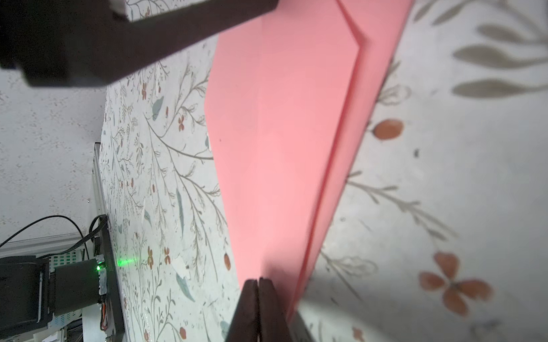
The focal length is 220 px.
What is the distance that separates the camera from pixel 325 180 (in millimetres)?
78

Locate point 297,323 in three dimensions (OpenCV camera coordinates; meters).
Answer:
(0.009, 0.055, 0.089)

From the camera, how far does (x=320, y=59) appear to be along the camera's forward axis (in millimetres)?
78

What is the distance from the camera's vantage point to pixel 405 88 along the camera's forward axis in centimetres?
6.3

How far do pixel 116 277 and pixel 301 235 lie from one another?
0.355 m

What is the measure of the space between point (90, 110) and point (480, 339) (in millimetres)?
629

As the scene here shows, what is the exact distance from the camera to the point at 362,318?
71 millimetres

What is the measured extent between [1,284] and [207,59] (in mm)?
331

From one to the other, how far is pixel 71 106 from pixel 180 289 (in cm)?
49.8

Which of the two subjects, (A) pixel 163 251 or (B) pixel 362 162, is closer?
(B) pixel 362 162

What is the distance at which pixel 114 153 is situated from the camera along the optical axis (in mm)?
343

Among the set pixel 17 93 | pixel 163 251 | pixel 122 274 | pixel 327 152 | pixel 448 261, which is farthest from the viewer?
pixel 17 93

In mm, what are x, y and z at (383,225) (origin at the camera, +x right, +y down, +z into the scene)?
(31, 15, 67)

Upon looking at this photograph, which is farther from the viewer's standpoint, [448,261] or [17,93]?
[17,93]

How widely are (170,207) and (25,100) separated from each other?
0.472 meters

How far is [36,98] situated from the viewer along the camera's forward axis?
1.319 feet

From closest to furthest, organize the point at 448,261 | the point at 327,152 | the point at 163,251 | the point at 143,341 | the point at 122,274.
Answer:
the point at 448,261, the point at 327,152, the point at 163,251, the point at 143,341, the point at 122,274

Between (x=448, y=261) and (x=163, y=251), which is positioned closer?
(x=448, y=261)

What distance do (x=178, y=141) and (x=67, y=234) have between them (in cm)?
65.5

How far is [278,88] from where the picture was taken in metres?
0.093

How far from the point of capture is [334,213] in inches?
3.06

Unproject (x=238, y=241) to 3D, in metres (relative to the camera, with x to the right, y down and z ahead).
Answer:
(-0.018, 0.033, 0.113)

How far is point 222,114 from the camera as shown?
0.125 meters
